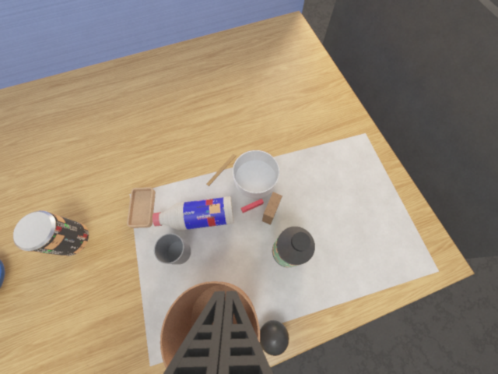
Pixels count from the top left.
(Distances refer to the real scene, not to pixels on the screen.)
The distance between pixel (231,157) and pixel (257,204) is 14 centimeters.
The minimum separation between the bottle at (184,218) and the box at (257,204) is 2 centimeters.
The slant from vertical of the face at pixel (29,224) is 90°.
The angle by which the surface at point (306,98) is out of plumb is 90°.
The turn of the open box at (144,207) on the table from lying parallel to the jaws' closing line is 89°.
